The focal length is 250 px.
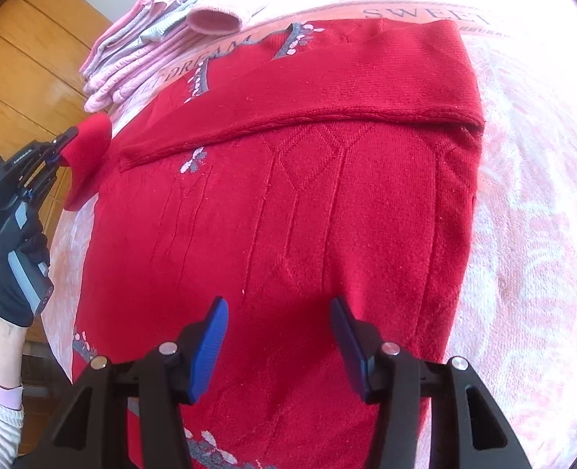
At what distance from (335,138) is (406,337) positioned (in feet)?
0.424

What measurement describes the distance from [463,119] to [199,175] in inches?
8.20

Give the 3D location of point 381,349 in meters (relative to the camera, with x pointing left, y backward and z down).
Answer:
(-0.032, -0.074, 0.040)

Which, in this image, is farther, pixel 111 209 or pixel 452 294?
pixel 111 209

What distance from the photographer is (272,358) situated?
0.413 ft

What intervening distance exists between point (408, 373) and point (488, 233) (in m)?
0.095

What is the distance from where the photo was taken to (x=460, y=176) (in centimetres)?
11.4

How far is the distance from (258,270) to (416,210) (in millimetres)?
98

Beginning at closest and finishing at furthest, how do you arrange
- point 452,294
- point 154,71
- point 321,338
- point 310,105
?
point 452,294 → point 321,338 → point 310,105 → point 154,71

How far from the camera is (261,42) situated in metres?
0.254

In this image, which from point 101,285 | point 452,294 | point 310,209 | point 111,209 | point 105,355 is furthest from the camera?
point 111,209

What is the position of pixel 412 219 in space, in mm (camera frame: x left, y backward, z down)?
(-67, -119, -8)

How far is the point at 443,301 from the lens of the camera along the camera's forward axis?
0.326 ft

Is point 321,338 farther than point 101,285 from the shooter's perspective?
No

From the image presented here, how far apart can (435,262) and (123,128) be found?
1.702 ft

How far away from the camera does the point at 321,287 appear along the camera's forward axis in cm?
12.9

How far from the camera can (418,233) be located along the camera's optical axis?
11.6cm

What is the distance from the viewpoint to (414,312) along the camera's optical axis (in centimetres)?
10.4

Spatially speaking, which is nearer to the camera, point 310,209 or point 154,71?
point 310,209

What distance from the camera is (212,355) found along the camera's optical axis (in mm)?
86

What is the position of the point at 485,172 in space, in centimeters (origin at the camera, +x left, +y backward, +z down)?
(-12.4, -11.2, -4.0)

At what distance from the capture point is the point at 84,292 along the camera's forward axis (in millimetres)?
240

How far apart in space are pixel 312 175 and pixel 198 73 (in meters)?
0.302
